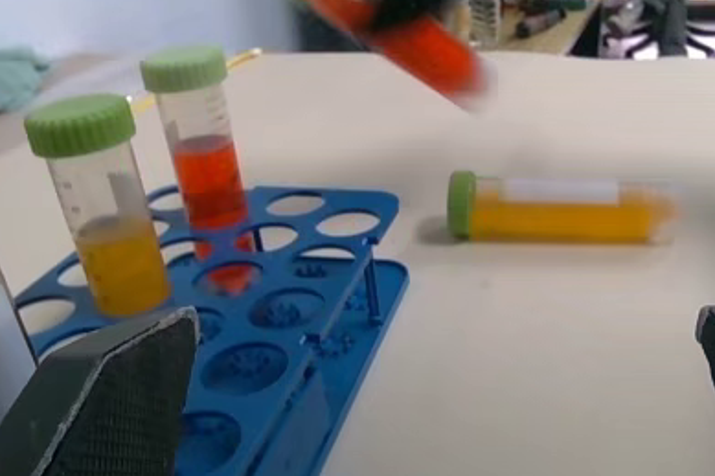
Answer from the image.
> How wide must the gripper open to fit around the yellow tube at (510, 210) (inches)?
1.2 inches
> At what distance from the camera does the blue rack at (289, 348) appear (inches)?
9.3 inches
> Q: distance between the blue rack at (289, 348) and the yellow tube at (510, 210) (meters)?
0.176 meters
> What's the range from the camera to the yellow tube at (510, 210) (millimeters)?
373 millimeters
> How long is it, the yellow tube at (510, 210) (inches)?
4.5 inches
